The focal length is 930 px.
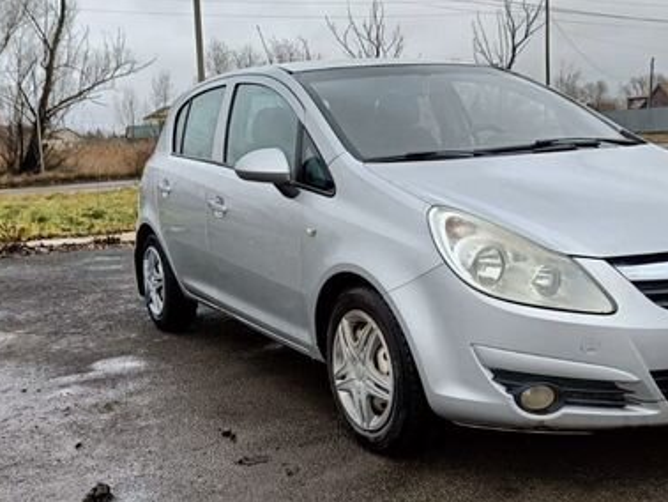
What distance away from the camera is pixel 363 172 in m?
3.86

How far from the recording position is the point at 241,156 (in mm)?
4933

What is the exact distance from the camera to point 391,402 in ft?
11.6

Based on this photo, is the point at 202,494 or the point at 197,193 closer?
the point at 202,494

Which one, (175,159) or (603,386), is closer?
(603,386)

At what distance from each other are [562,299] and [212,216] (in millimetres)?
2403

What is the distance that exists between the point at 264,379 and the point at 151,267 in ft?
5.59

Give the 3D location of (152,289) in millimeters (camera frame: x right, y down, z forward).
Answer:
(-1239, 260, 6299)

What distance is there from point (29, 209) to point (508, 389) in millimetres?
11827

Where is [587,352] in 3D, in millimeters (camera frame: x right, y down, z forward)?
(831, 334, 3040)

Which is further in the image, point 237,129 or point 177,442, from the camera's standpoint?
point 237,129

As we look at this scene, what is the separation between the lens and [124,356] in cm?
564

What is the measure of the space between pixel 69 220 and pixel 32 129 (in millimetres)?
22032

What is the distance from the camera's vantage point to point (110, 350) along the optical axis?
5.79 metres

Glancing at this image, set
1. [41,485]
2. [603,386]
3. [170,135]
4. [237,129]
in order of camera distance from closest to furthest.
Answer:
[603,386] → [41,485] → [237,129] → [170,135]

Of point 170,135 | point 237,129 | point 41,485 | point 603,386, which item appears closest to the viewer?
point 603,386

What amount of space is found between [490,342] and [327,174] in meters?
1.21

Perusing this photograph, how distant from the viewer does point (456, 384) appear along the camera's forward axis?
10.7ft

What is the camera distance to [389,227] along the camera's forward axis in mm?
3572

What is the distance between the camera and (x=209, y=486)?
139 inches

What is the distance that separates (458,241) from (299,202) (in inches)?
40.1

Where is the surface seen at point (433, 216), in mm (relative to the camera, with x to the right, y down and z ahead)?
(368, -126, 3426)

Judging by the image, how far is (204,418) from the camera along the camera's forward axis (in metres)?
4.37
